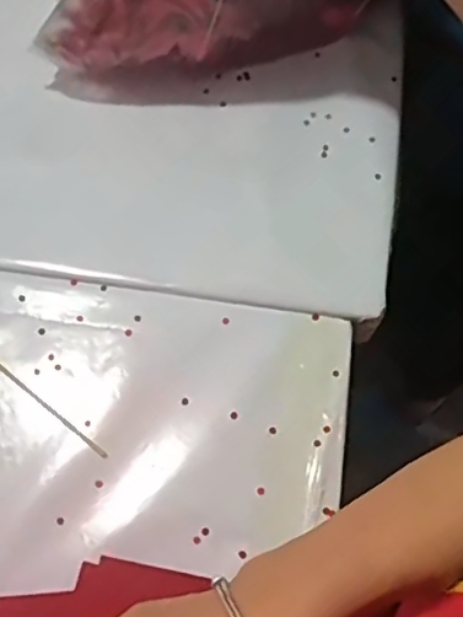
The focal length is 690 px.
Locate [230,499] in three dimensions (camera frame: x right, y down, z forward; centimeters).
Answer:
(-0.1, 13.2, 47.9)

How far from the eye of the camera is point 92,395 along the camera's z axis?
0.504 metres

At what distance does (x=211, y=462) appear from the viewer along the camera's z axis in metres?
0.486

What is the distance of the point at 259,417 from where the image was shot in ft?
1.635

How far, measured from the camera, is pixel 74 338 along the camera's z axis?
0.519 metres

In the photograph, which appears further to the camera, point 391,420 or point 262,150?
point 391,420

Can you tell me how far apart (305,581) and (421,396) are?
1.085 metres

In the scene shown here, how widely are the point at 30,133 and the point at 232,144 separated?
17.0 centimetres

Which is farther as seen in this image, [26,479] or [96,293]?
[96,293]

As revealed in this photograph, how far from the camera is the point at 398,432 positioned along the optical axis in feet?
4.444

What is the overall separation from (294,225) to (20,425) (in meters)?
0.256

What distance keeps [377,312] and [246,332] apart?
9.8 centimetres

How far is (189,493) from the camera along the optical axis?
0.476 metres

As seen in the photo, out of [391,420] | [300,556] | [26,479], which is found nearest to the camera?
[300,556]

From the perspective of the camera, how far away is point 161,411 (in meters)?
0.501

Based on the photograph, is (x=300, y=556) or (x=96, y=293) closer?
(x=300, y=556)

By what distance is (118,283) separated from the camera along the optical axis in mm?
534

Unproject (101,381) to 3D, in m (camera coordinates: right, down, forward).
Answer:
(-0.096, 0.054, 0.508)

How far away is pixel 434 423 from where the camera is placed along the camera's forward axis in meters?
1.353

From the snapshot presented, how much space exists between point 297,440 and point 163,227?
194 mm

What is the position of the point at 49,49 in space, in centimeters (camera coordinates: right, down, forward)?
(-14.7, -20.9, 55.5)

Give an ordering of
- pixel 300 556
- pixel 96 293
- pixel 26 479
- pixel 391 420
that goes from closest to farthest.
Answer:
pixel 300 556 → pixel 26 479 → pixel 96 293 → pixel 391 420

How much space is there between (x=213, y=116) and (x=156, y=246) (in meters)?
0.123
